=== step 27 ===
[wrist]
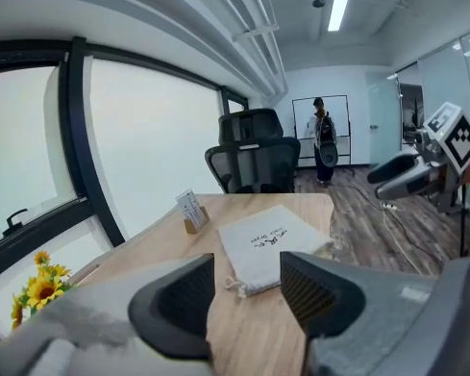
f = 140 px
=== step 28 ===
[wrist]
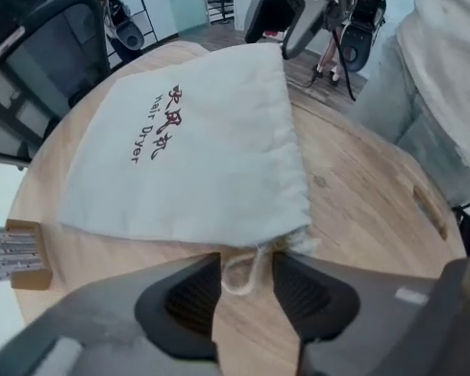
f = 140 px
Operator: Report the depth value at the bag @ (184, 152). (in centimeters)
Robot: approx. 11.8 cm
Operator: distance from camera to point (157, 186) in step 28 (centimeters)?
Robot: approx. 11.4 cm
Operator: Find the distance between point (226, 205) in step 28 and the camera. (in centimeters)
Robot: approx. 9.6 cm
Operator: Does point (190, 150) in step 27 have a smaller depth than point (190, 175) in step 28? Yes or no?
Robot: no
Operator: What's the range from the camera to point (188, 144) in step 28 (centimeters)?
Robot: approx. 12.0 cm
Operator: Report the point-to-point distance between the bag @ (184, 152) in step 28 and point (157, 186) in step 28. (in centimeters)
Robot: approx. 3.6 cm
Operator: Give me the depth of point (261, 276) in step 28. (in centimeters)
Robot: approx. 10.0 cm
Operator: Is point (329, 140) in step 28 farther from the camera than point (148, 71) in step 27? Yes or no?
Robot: no
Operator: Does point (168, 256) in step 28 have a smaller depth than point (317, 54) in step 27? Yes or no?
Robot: yes
